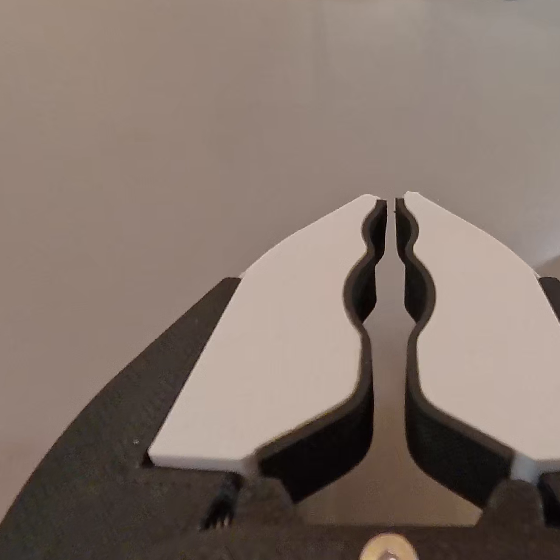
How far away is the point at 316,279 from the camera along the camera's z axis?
0.314 feet

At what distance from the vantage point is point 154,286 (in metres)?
0.198

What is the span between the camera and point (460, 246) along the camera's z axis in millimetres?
97

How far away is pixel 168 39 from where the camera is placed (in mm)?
276

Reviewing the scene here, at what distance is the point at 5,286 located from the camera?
0.628 feet

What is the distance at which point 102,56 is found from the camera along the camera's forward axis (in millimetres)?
260

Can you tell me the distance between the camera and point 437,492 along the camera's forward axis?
169mm

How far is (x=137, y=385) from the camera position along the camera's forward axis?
8.3 centimetres

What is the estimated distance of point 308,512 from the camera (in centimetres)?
16.3

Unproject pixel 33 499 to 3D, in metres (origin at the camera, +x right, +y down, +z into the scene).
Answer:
(-0.027, 0.026, 0.071)
